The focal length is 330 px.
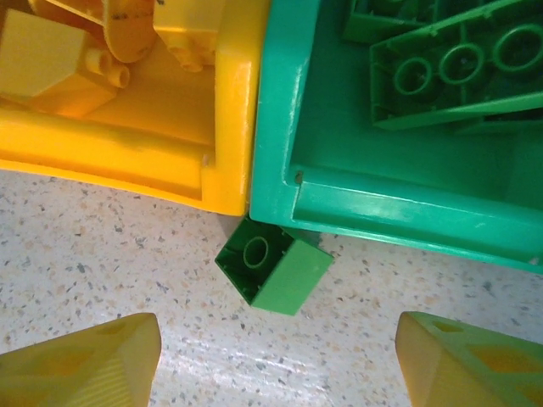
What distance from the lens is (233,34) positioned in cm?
7.3

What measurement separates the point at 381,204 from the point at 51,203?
0.491 ft

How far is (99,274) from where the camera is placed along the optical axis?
15.8 centimetres

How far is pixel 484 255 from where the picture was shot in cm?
11.8

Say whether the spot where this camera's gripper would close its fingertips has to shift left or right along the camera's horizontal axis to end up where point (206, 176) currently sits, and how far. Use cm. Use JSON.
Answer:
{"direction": "left", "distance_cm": 2.3}

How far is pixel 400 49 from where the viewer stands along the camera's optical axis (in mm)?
124

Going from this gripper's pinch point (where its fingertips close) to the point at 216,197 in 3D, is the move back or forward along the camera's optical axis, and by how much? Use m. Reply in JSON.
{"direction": "forward", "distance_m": 0.022}

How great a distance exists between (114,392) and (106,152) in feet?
0.250

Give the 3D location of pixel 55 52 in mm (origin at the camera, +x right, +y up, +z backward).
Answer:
(-78, 56, -118)

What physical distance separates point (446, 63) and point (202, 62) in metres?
0.096

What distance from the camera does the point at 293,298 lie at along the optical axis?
5.32 inches

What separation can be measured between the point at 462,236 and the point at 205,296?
0.111 metres

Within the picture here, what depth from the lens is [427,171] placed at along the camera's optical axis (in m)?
0.147

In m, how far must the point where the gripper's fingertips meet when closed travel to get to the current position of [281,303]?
0.039

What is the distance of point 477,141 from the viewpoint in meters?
0.146

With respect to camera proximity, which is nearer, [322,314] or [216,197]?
[216,197]

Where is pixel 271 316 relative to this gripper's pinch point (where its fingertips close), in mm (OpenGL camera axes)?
(-2, -17, -62)

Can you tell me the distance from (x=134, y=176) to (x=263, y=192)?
48 millimetres

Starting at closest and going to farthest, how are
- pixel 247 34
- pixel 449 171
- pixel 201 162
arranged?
pixel 247 34
pixel 201 162
pixel 449 171

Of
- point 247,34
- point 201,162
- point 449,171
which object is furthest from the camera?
point 449,171

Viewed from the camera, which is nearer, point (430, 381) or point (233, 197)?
point (430, 381)

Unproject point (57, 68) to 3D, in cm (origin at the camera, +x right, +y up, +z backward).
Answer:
(-7.8, 5.0, -11.8)

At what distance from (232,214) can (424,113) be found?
0.257 feet

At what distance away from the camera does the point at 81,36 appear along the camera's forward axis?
0.118 metres

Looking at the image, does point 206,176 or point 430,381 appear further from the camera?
point 206,176

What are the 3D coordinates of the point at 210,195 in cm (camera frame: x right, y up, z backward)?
(-2.1, 0.4, -11.5)

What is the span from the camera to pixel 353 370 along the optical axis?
154mm
